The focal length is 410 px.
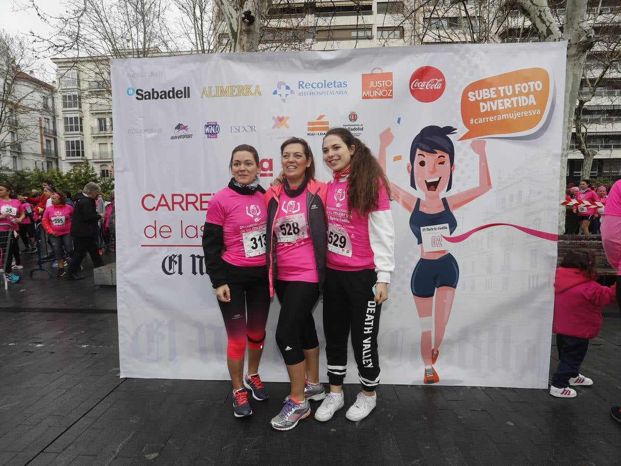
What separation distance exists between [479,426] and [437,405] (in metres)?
0.37

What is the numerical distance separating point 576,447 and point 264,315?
7.45 ft

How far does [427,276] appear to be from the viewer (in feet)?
11.7

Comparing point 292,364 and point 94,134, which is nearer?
point 292,364

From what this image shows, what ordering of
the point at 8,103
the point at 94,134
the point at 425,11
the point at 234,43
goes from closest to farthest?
the point at 234,43 < the point at 425,11 < the point at 8,103 < the point at 94,134

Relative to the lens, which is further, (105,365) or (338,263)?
(105,365)

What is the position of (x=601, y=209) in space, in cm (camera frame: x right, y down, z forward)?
(875, -71, 1254)

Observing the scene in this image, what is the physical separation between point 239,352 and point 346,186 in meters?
1.49

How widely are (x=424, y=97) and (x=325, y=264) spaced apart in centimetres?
170

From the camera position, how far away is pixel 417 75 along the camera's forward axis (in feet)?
11.3

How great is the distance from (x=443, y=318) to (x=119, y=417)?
2728 mm

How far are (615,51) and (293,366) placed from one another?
60.6 ft

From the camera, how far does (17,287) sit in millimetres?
7790

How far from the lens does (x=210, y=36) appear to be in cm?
1513

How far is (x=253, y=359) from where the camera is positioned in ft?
10.9

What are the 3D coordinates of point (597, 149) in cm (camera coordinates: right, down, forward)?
(3275, -953, 4753)

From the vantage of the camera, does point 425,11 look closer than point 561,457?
No

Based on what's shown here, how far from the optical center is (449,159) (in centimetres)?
351

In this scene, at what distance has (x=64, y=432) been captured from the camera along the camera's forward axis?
2809mm

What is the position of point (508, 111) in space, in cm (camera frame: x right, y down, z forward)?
(164, -101, 343)

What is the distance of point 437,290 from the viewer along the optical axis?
3.58m

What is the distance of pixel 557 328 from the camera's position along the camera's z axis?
338cm

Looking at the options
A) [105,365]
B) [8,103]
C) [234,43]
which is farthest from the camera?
[8,103]
